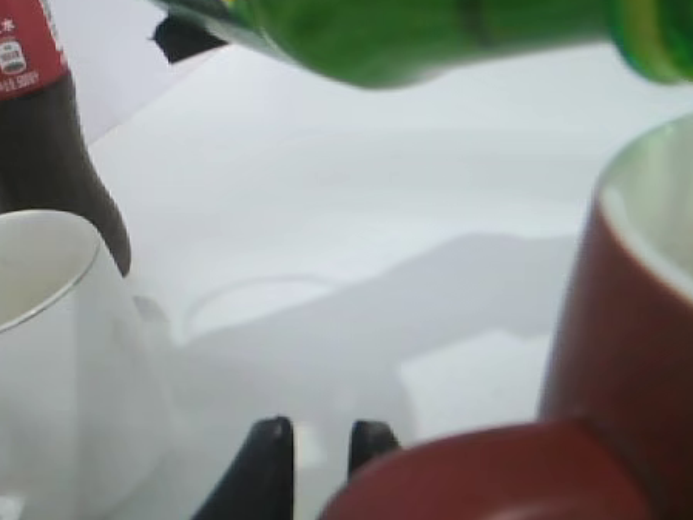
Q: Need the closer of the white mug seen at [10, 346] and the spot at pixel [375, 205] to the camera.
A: the white mug seen at [10, 346]
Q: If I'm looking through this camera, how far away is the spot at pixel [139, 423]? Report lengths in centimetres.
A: 25cm
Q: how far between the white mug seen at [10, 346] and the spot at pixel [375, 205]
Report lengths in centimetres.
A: 24cm
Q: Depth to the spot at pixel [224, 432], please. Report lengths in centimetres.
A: 28cm
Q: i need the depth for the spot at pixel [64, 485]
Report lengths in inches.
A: 9in
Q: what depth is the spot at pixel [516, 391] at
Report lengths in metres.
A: 0.28m
